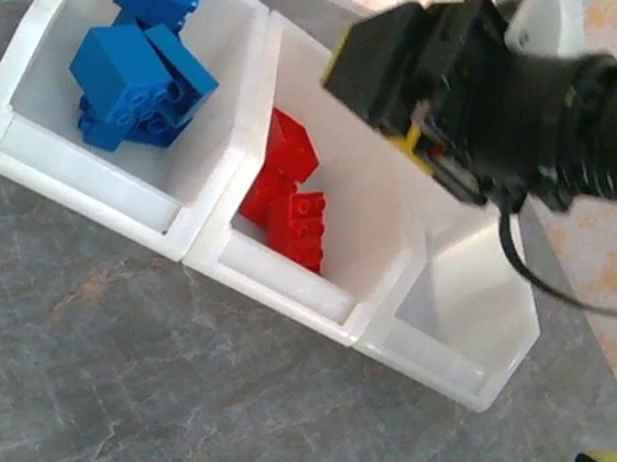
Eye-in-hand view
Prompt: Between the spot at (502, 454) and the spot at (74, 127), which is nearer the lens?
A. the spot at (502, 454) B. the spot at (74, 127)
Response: B

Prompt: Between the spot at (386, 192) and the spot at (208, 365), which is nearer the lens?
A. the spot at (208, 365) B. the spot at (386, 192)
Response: A

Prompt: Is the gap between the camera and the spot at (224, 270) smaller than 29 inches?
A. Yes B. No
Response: A

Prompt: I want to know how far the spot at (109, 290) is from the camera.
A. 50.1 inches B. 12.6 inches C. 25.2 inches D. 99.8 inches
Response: B

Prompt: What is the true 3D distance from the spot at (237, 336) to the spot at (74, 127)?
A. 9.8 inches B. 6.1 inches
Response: B

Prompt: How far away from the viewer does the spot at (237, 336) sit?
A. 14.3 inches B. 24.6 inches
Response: A

